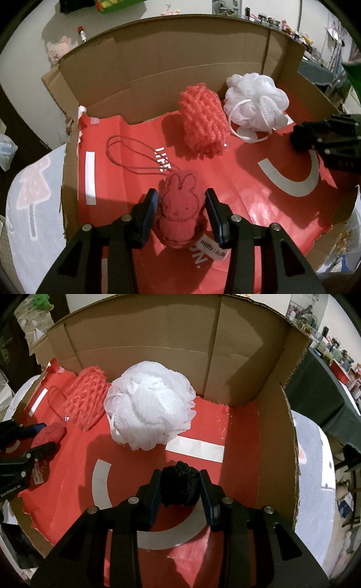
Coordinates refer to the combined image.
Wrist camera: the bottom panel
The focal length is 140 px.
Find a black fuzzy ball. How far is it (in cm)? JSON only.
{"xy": [180, 486], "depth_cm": 10.2}
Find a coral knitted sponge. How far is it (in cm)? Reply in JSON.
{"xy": [87, 402], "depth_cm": 13.3}
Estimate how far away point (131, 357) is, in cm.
14.9
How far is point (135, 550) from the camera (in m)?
0.041
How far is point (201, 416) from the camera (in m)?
0.171
